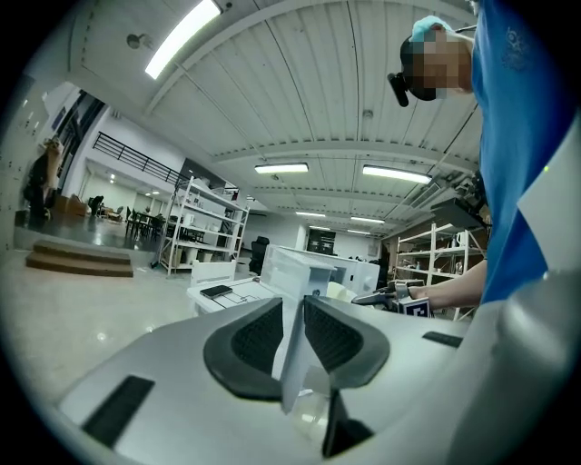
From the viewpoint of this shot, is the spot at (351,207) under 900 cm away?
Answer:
yes
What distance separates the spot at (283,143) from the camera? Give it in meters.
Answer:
In camera coordinates, the spot at (283,143) has a depth of 2.321 m.
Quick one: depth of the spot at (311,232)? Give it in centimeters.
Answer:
The z-distance from the camera to the spot at (311,232) is 516.6 cm.
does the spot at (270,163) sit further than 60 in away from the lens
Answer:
yes
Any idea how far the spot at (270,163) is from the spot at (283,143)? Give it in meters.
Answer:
The real-world distance between the spot at (270,163) and the spot at (283,143) is approximately 0.734 m.
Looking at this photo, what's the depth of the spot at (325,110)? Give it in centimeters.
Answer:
Measured from the camera, the spot at (325,110) is 147.9 cm away.
